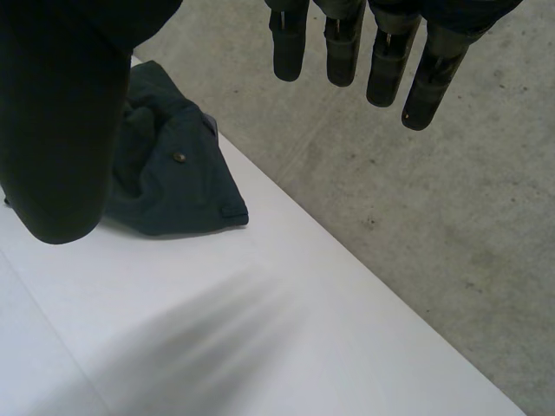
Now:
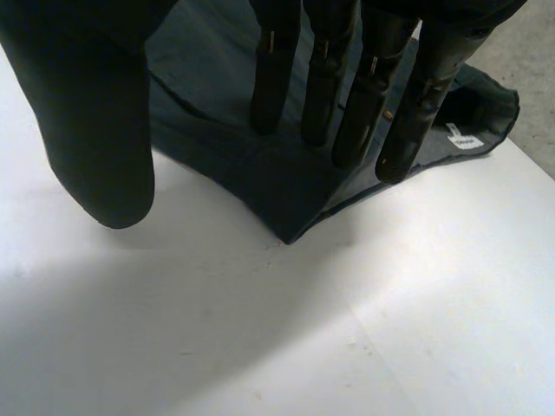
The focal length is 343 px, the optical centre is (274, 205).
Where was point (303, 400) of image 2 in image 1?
out of view
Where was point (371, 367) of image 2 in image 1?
out of view
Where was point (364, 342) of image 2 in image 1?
out of view
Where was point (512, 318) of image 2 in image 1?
out of view
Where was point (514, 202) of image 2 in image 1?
[340, 315]
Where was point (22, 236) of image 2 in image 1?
out of view
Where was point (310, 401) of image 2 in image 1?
out of view
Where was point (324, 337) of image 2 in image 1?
out of view
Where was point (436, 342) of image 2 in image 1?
out of view
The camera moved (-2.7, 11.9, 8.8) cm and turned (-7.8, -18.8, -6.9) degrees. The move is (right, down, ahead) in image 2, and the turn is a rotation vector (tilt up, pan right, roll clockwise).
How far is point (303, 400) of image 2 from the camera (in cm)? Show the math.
In image 1: out of view, so can't triangulate
Depth: about 17.7 cm
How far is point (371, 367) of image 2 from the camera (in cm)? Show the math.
In image 1: out of view, so can't triangulate
Depth: about 20.2 cm
